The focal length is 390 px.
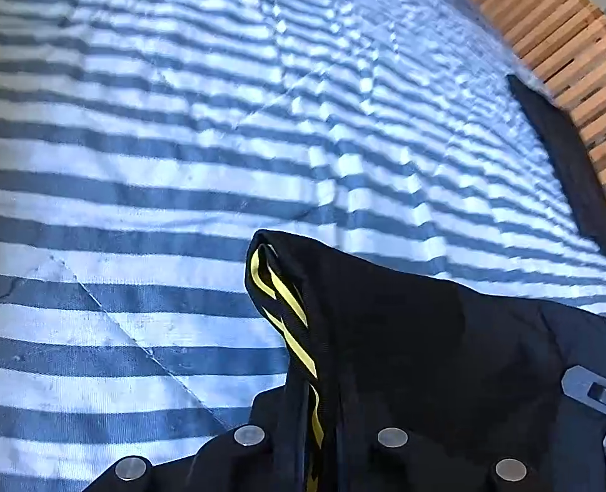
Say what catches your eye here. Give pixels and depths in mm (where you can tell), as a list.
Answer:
- blue-and-white striped bed cover (129, 114): 160 mm
- black garment (417, 332)
- folded dark cloth (568, 163): 442 mm

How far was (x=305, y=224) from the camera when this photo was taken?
0.181 metres

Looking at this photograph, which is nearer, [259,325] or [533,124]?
[259,325]

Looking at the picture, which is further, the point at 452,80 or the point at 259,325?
the point at 452,80

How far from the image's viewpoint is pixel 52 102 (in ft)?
0.464

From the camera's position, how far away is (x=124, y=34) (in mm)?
178

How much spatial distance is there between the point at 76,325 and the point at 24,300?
2.2 centimetres

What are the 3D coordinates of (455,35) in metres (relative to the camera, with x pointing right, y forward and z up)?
(0.221, 0.475, 0.313)

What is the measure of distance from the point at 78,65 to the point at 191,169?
0.087m

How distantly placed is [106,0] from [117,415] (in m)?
0.232

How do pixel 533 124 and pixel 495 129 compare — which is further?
pixel 533 124

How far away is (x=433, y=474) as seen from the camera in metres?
0.062

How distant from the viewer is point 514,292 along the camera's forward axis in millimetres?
249

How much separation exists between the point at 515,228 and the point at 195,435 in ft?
0.953

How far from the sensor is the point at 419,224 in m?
0.224

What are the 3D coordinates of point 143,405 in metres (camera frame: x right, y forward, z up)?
(-0.054, 0.113, -0.053)

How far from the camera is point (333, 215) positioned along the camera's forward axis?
7.57 inches

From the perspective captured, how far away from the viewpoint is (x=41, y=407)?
0.316ft
